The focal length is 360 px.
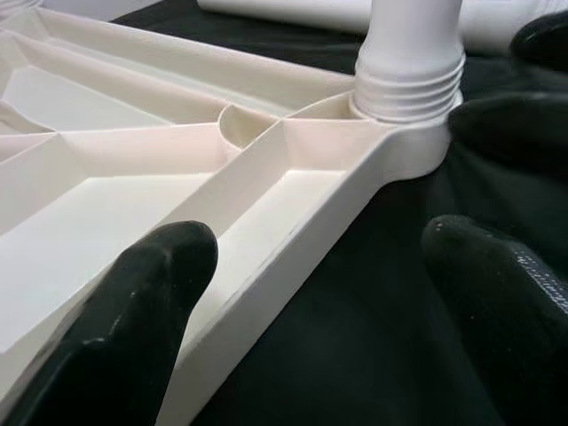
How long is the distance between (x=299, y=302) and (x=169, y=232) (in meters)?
0.078

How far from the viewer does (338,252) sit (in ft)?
0.528

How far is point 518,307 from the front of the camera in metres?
0.064

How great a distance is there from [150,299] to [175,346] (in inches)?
0.72

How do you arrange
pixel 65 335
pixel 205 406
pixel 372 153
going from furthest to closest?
pixel 372 153, pixel 205 406, pixel 65 335

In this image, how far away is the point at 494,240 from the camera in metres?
0.073

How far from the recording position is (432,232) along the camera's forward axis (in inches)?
3.71

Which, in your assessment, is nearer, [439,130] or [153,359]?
[153,359]

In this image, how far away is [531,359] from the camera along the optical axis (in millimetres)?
61

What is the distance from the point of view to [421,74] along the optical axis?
15.4cm

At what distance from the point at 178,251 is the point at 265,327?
0.229 feet

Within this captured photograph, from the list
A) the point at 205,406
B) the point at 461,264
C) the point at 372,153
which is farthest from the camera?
the point at 372,153

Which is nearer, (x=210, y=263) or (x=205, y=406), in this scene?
(x=210, y=263)

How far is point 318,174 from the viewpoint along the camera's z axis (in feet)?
0.609

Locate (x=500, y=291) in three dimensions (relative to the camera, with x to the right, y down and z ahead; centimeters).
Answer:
(4.1, 1.5, 6.8)

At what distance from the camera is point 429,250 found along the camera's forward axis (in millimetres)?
95

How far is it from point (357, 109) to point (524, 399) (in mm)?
142

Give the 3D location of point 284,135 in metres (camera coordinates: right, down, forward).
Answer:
(-0.001, -0.039, 0.182)

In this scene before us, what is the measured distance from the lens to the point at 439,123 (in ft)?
0.540

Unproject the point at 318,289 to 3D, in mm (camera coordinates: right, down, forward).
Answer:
(13, 32, 148)

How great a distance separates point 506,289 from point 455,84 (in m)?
0.121

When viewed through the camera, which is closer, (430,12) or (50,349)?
(50,349)
